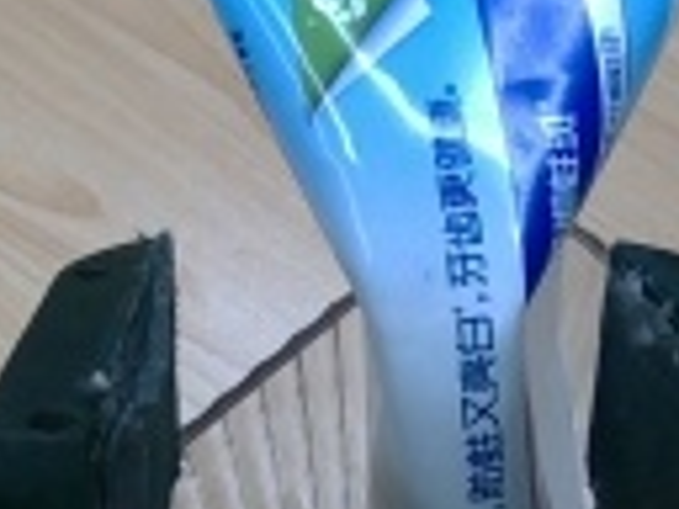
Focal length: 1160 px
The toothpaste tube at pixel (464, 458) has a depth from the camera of 3.5 in.
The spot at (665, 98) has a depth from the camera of 12.4 in.
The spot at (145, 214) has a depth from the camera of 11.6 in.
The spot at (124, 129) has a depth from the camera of 12.2 in.
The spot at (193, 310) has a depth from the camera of 10.9 in.
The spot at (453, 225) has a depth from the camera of 3.5 in.
